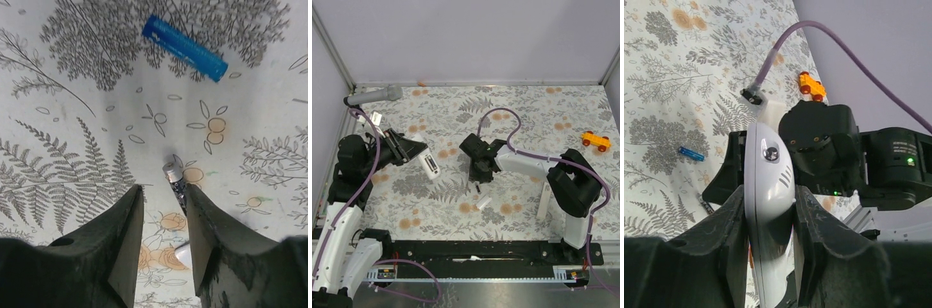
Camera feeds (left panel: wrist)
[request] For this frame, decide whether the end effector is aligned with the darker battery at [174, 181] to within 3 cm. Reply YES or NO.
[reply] YES
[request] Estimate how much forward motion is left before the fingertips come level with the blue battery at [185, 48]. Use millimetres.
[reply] about 37 mm
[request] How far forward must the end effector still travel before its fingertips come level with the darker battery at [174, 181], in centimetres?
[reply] about 1.6 cm
